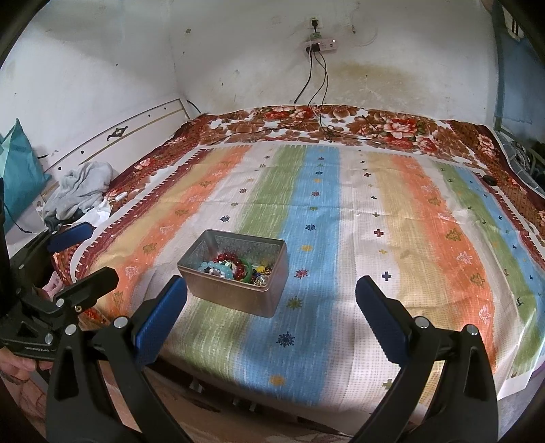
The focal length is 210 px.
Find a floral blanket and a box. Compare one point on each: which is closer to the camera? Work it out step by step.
Floral blanket: at (385, 196), depth ≈ 46.7 cm
Box: at (258, 300), depth ≈ 25.1 cm
Comparison: 25.1 < 46.7
Closer: box
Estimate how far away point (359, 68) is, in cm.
83.3
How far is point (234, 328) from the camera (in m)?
0.262
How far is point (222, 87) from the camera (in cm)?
113.7
